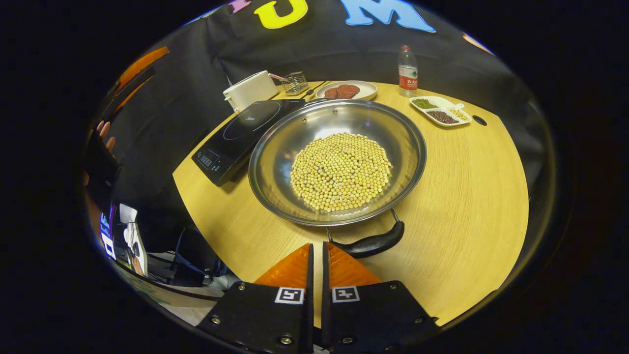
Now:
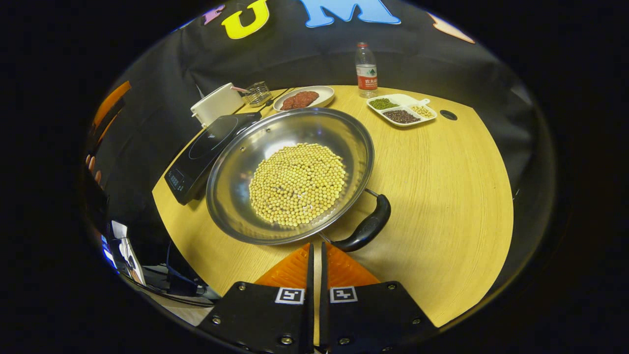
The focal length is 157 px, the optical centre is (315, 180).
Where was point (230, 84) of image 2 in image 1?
[266, 72]
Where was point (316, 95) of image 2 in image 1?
[358, 89]
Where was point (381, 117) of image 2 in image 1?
[424, 115]
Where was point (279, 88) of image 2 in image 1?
[314, 80]
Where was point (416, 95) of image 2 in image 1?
[451, 99]
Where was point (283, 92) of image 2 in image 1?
[321, 84]
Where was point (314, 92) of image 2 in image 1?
[355, 86]
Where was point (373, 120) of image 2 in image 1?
[417, 118]
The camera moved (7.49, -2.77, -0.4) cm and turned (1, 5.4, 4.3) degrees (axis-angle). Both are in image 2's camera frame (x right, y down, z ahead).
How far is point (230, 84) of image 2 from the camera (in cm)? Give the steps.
Same point in image 1: (266, 72)
Lens distortion: too large to triangulate
Depth ≈ 48.6 cm
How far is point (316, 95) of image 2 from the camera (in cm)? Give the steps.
Same point in image 1: (358, 89)
Lens distortion: too large to triangulate
Depth ≈ 45.6 cm
